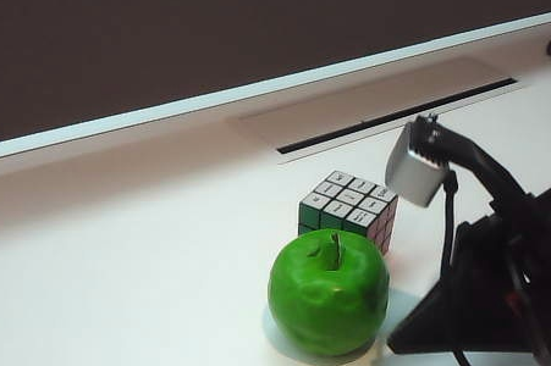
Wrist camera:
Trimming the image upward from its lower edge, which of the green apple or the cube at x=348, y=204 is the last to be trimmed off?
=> The cube
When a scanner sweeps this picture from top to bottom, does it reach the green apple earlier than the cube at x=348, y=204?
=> No
